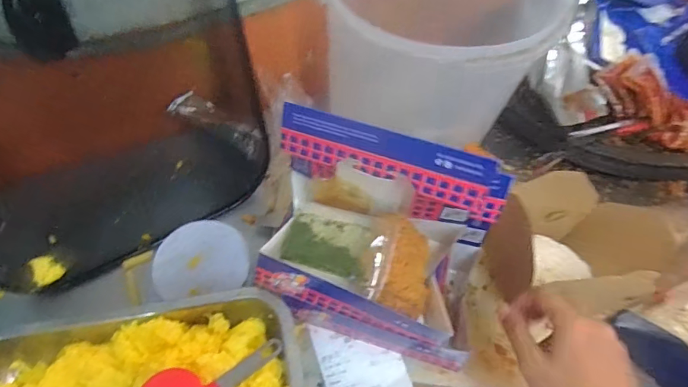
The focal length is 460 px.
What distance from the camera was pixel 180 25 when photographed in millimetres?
553

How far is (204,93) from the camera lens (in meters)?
0.639

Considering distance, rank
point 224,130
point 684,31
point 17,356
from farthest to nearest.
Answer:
point 684,31, point 224,130, point 17,356

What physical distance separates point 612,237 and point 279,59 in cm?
45.8

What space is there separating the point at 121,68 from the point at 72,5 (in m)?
0.105

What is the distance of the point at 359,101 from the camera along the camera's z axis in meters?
0.591

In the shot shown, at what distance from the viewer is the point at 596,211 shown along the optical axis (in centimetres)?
51.6

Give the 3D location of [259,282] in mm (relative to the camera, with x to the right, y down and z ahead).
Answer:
(-88, 89, 463)

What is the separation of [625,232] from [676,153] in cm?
16.7

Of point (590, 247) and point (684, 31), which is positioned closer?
point (590, 247)

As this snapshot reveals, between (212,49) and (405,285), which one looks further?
(212,49)

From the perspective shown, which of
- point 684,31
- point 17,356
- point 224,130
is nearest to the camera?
point 17,356

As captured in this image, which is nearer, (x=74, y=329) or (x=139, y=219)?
(x=74, y=329)

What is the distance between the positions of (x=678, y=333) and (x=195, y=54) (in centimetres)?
59.5

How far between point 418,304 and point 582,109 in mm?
306

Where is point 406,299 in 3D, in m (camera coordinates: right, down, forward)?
(0.052, 0.093, 0.433)

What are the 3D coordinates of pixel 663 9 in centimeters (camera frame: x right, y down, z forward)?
(45.8, -27.1, 72.6)

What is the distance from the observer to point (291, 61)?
2.217 feet

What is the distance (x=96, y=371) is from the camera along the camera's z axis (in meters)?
0.423

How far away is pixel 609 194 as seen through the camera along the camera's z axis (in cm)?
62.6

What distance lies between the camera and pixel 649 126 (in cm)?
61.7

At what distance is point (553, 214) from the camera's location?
1.738ft

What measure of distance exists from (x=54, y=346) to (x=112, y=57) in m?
0.354
